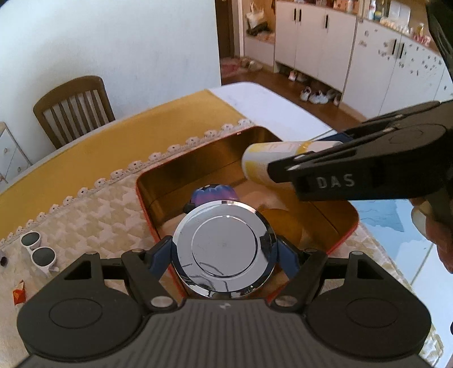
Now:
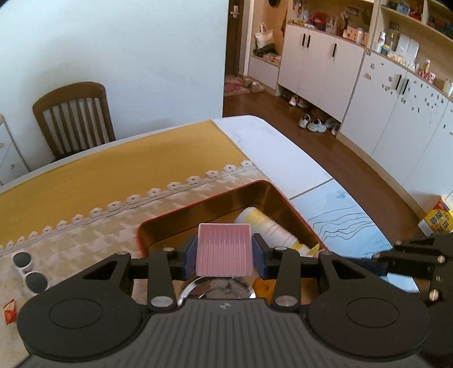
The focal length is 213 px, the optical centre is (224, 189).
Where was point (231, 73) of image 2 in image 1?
[227, 56]
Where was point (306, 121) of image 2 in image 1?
[307, 93]
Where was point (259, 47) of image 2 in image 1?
[252, 26]
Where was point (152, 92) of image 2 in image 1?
[149, 78]
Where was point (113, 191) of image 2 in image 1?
[115, 161]
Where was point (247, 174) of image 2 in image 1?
hidden
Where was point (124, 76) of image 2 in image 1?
[120, 67]
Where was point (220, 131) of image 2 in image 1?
[216, 97]
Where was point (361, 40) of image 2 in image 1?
[351, 8]
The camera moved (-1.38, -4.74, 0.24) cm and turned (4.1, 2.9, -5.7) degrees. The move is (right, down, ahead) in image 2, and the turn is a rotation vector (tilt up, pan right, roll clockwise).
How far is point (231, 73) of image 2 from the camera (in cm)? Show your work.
Match in image 1: (227, 56)
Lens distortion: too large to triangulate
Depth ≈ 272.5 cm
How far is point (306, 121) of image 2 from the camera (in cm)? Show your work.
Match in image 1: (307, 93)
Lens distortion: too large to triangulate
Depth ≈ 186.3 cm
